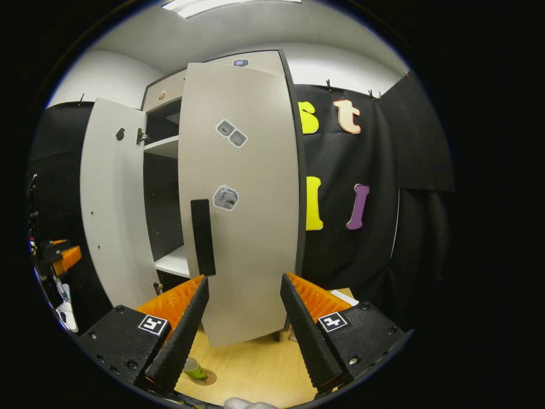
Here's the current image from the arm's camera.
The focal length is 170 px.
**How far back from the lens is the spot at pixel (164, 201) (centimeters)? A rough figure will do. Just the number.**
54

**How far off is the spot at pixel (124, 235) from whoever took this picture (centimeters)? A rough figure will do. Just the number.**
37

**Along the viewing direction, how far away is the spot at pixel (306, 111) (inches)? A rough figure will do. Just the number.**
34

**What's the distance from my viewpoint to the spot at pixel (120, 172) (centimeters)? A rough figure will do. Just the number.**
35

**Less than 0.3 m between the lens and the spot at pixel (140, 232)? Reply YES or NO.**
NO

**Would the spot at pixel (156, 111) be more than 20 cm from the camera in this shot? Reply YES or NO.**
YES

